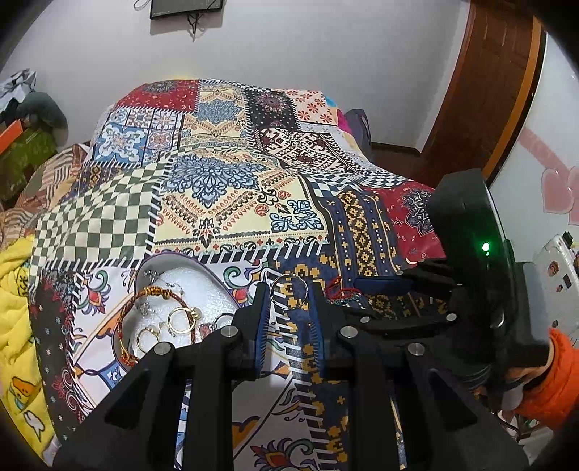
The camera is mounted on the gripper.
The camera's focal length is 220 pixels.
**Question:** what's the real distance the spot at 300,324 to the spot at 253,362
I need it in centimeters.
**Answer:** 11.3 centimetres

**Question:** what's the real distance the spot at 322,218 to the spot at 451,133
I need it in centimeters.
**Answer:** 199.5 centimetres

**Question:** what's the real distance the spot at 370,336 to the spot at 256,176
I need it in centimeters.
**Answer:** 21.6 centimetres

**Question:** Figure out the depth difference between the spot at 451,133 and the closer spot at 256,176
I need it in centimeters.
**Answer:** 116.3 centimetres

**Question:** What's farther from the viewpoint: the spot at 253,362 or the spot at 300,324?
**Answer:** The spot at 300,324

